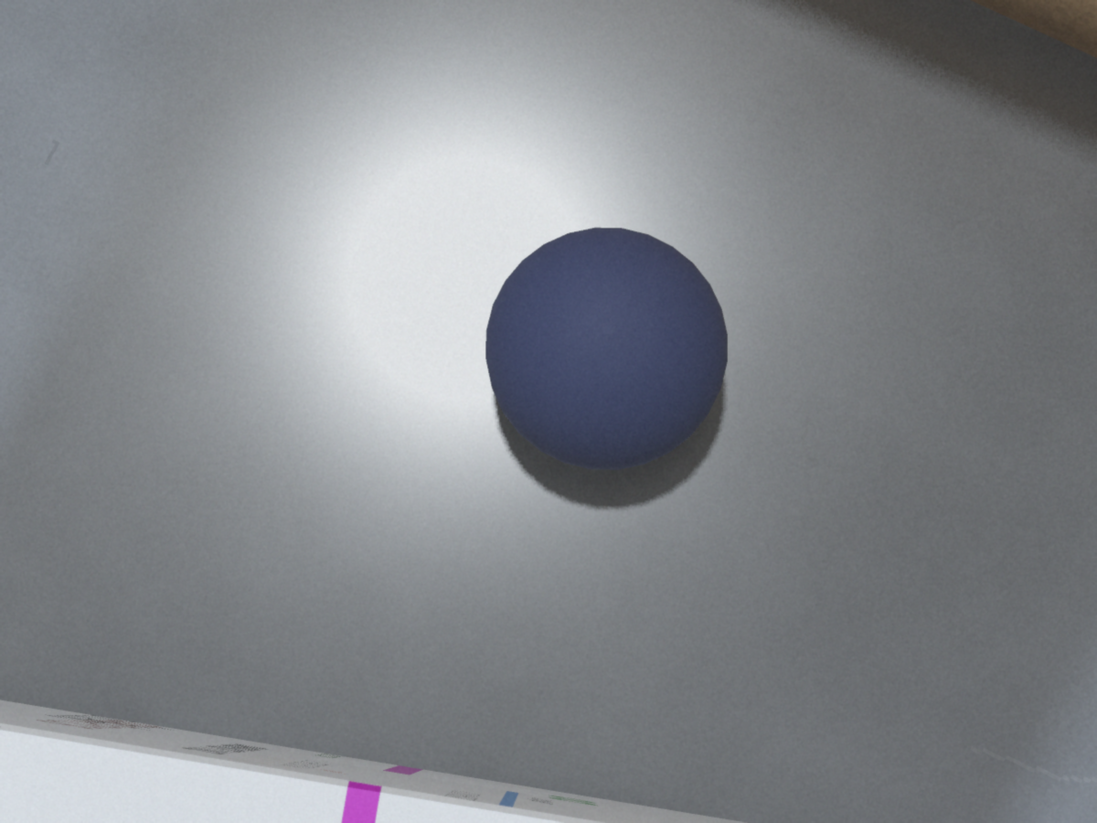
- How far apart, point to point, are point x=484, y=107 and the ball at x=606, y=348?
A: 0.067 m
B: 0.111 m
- A
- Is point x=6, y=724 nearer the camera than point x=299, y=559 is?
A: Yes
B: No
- A
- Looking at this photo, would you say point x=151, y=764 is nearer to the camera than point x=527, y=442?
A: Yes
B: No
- A
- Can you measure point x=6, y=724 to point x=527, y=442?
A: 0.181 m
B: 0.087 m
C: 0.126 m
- C
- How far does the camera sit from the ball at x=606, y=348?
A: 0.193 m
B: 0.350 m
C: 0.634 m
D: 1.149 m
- B
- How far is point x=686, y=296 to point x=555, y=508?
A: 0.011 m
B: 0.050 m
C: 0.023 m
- B
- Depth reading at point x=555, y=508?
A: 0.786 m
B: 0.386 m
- B
